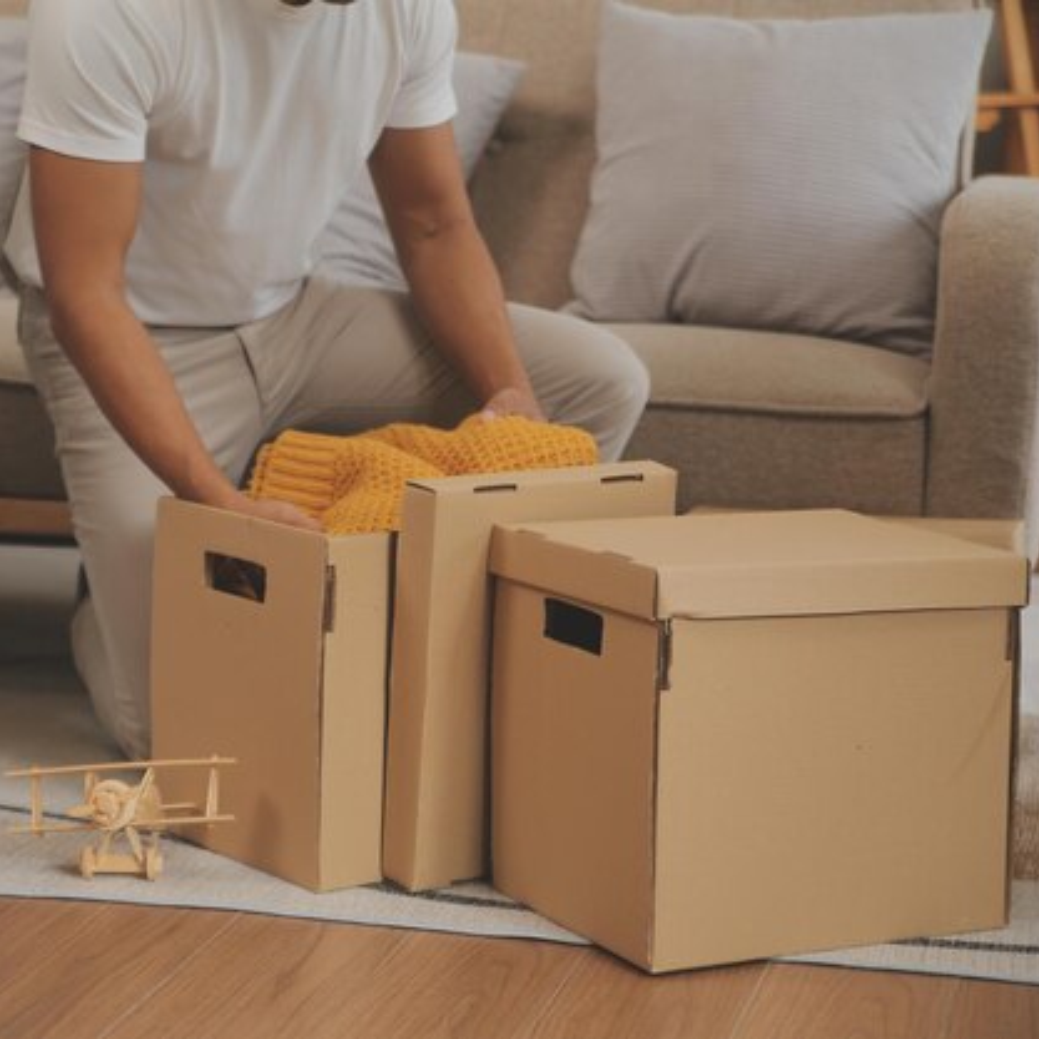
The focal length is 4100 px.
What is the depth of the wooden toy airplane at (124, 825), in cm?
377.1
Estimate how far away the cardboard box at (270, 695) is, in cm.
376.6
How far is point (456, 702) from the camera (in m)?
3.741
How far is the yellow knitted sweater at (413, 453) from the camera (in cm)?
392.1
